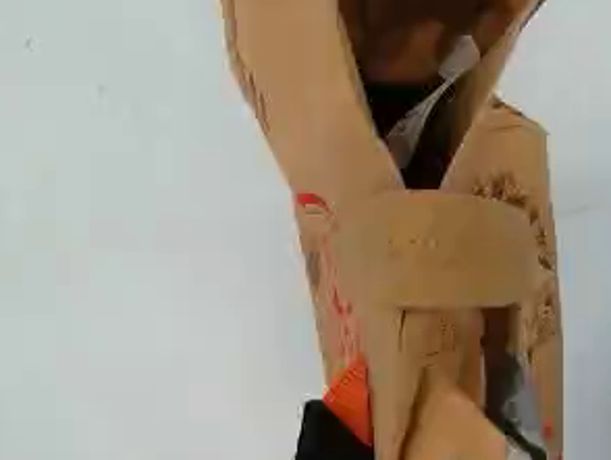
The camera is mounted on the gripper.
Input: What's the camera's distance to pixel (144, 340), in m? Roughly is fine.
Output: About 0.71 m.
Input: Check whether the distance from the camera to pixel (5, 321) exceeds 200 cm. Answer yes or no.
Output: No.
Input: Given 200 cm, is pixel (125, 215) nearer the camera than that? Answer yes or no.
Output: Yes.
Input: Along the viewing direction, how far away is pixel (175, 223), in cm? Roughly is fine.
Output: About 67 cm.
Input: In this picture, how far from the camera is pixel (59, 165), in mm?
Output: About 684 mm.
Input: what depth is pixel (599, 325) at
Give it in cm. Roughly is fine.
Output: About 57 cm.
